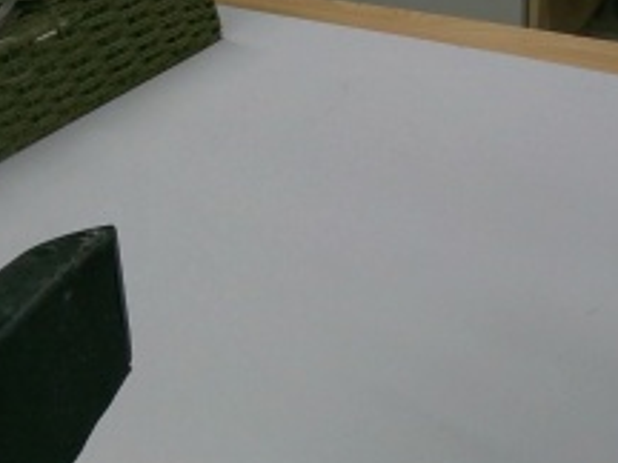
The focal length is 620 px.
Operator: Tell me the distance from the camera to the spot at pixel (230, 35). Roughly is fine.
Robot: Approximately 0.59 m.
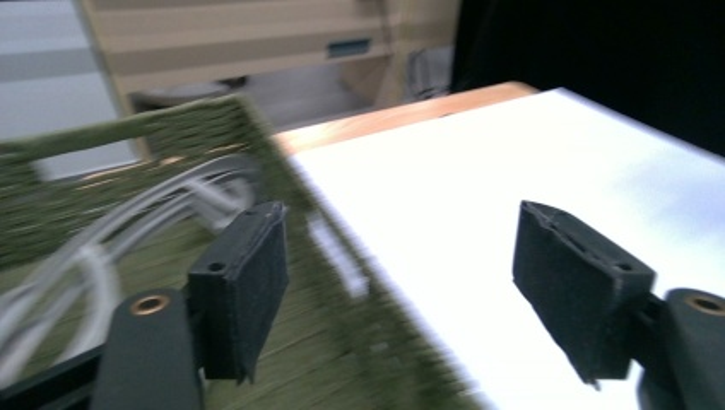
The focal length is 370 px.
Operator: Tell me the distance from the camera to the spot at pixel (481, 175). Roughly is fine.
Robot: Approximately 0.47 m.
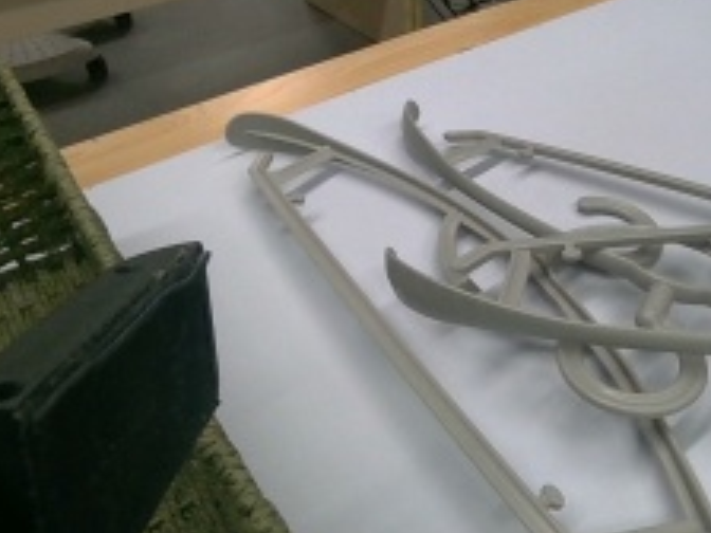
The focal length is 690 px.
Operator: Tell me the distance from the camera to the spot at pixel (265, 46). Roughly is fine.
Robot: Approximately 1.97 m.
